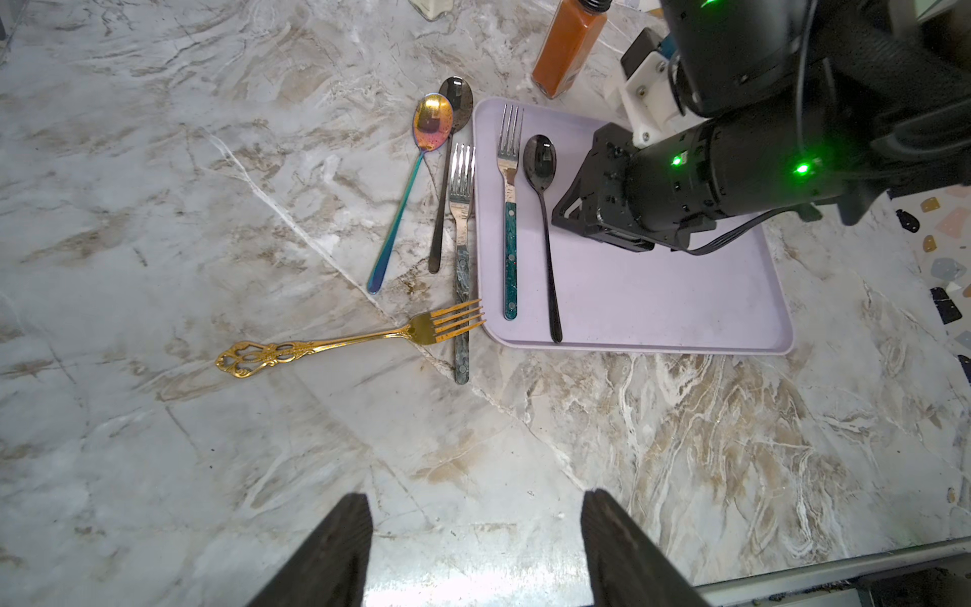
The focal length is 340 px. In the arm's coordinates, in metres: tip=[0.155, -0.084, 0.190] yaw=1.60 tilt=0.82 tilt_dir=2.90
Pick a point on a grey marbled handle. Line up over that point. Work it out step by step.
Grey marbled handle: at (463, 281)
Where the gripper would land: (414, 461)
Offset right in the picture ≈ 0.035 m
Offset up in the picture ≈ 0.141 m
Picture right, in the arm's axes = (cos(yaw), sin(yaw)) = (cos(1.60), sin(1.60)) = (-0.029, 1.000)
Picture up, in the arm's axes = (-sin(yaw), cos(yaw)) = (-1.000, -0.029)
Move = offset right × picture right + offset up × picture up = 0.035 × (-0.029, 1.000) + 0.141 × (-1.000, -0.029) = (-0.142, 0.031) m
Goal = tip + move = (0.155, -0.084) + (-0.142, 0.031) = (0.013, -0.053) m
Length of the move = √((-0.142)² + 0.031²) = 0.145 m
Lined up before moving (within 0.02 m)? 0.145 ≥ 0.02, so no
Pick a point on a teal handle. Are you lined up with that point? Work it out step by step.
Teal handle: at (376, 281)
Where the gripper would land: (414, 461)
Offset right in the picture ≈ -0.040 m
Offset up in the picture ≈ 0.136 m
Picture right, in the arm's axes = (cos(yaw), sin(yaw)) = (cos(1.60), sin(1.60)) = (-0.029, 1.000)
Picture up, in the arm's axes = (-sin(yaw), cos(yaw)) = (-1.000, -0.029)
Move = offset right × picture right + offset up × picture up = -0.040 × (-0.029, 1.000) + 0.136 × (-1.000, -0.029) = (-0.135, -0.044) m
Goal = tip + move = (0.155, -0.084) + (-0.135, -0.044) = (0.020, -0.128) m
Length of the move = √((-0.135)² + (-0.044)²) = 0.142 m
Lined up (within 0.02 m)? 0.142 ≥ 0.02, so no
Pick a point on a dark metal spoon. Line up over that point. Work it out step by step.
Dark metal spoon: at (541, 153)
Where the gripper would land: (414, 461)
Offset right in the picture ≈ 0.113 m
Offset up in the picture ≈ 0.279 m
Picture right, in the arm's axes = (cos(yaw), sin(yaw)) = (cos(1.60), sin(1.60)) = (-0.029, 1.000)
Picture up, in the arm's axes = (-sin(yaw), cos(yaw)) = (-1.000, -0.029)
Move = offset right × picture right + offset up × picture up = 0.113 × (-0.029, 1.000) + 0.279 × (-1.000, -0.029) = (-0.282, 0.105) m
Goal = tip + move = (0.155, -0.084) + (-0.282, 0.105) = (-0.127, 0.021) m
Length of the move = √((-0.282)² + 0.105²) = 0.301 m
Lined up before moving (within 0.02 m)? 0.301 ≥ 0.02, so no
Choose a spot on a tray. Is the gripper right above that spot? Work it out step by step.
Tray: at (659, 300)
Where the gripper would land: (414, 461)
Offset right in the picture ≈ 0.253 m
Offset up in the picture ≈ 0.146 m
Picture right, in the arm's axes = (cos(yaw), sin(yaw)) = (cos(1.60), sin(1.60)) = (-0.029, 1.000)
Picture up, in the arm's axes = (-sin(yaw), cos(yaw)) = (-1.000, -0.029)
Move = offset right × picture right + offset up × picture up = 0.253 × (-0.029, 1.000) + 0.146 × (-1.000, -0.029) = (-0.153, 0.249) m
Goal = tip + move = (0.155, -0.084) + (-0.153, 0.249) = (0.002, 0.165) m
Length of the move = √((-0.153)² + 0.249²) = 0.292 m
Lined up (within 0.02 m)? 0.292 ≥ 0.02, so no
